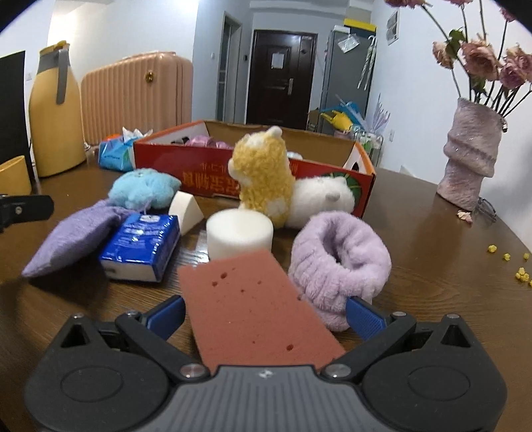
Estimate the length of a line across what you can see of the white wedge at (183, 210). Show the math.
Physical size: about 4.0 cm
Edges: (175, 194), (193, 227)
Size in the image = sqrt((193 - 175)^2 + (227 - 194)^2) = 38 px
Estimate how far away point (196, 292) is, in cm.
12.8
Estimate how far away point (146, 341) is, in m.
0.07
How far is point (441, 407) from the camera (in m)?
0.04
